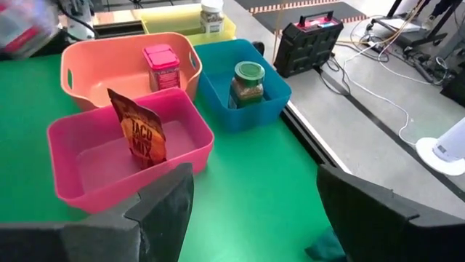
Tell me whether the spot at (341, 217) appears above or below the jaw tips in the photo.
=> In the photo, the spot at (341, 217) is below the jaw tips.
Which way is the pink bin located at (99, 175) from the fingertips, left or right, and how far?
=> The left-right offset of the pink bin located at (99, 175) with respect to the end effector is 20.3 cm to the left.
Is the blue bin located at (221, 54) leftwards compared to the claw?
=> yes
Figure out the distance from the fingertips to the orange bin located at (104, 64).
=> From the end effector fingertips to the orange bin located at (104, 64) it is 44.1 cm.
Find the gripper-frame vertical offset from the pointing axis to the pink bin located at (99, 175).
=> The gripper's vertical error to the pink bin located at (99, 175), expressed in its own frame, is 11.8 cm down.
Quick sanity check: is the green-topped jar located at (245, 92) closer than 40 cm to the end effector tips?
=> yes
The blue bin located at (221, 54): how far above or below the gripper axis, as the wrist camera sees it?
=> In the tool frame, the up-or-down offset from the tool line to the blue bin located at (221, 54) is 3.5 cm up.
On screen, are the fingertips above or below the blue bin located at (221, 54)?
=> The fingertips appear below the blue bin located at (221, 54) in the photo.
